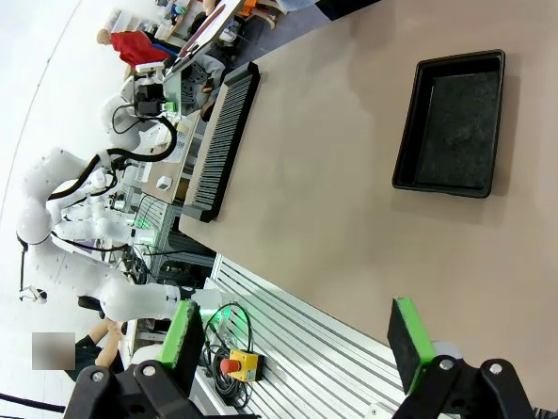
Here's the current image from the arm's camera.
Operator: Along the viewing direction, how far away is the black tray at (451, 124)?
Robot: ~382 mm.
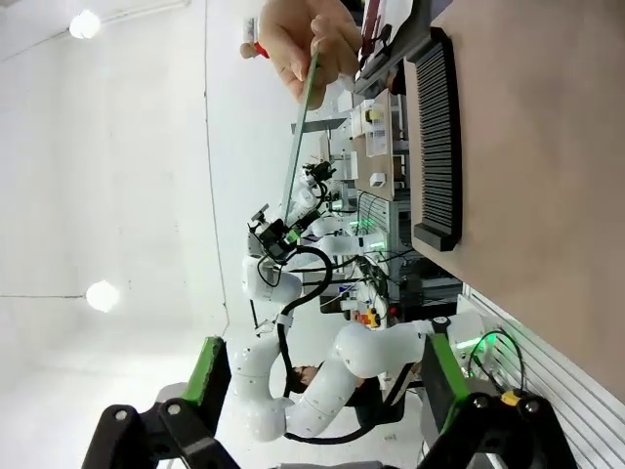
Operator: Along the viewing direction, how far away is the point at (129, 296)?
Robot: ~4913 mm.
